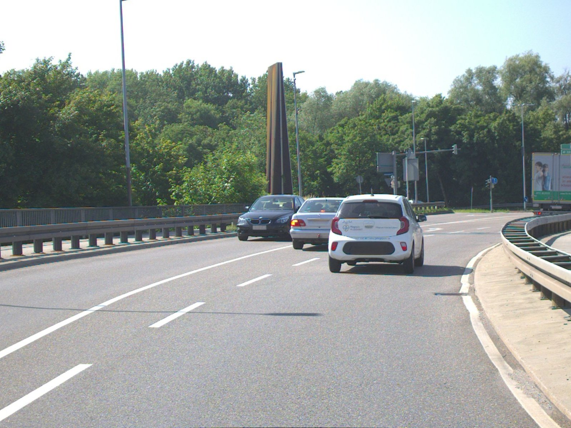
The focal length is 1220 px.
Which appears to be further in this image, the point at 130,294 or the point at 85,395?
the point at 130,294

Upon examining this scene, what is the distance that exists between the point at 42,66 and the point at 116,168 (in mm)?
5732

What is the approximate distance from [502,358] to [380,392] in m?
2.26

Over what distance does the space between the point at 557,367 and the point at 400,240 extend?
11.9 meters

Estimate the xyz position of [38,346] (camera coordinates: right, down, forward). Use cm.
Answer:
(-249, 132, 1234)

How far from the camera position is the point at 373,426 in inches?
325

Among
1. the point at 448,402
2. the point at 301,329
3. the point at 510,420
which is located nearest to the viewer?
the point at 510,420

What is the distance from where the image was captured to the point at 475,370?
10.8 m

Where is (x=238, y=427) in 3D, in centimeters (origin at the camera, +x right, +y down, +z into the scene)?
(-31, 140, 809)

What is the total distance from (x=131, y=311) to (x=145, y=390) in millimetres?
6329

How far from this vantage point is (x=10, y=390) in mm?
9597

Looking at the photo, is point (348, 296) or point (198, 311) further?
point (348, 296)

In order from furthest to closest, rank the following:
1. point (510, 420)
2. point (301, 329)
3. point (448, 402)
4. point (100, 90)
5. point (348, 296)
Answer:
1. point (100, 90)
2. point (348, 296)
3. point (301, 329)
4. point (448, 402)
5. point (510, 420)

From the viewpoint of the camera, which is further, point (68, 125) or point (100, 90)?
point (100, 90)

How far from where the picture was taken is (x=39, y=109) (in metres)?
42.1

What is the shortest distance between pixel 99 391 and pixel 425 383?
2.66 m

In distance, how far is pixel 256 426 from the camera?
8.22 metres

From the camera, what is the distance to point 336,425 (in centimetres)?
827

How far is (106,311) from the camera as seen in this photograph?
621 inches

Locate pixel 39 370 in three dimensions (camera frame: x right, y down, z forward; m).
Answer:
(-2.15, 1.36, 10.67)

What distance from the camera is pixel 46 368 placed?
10833 millimetres

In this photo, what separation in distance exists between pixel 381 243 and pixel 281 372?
1170 cm

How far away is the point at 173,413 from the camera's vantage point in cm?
871
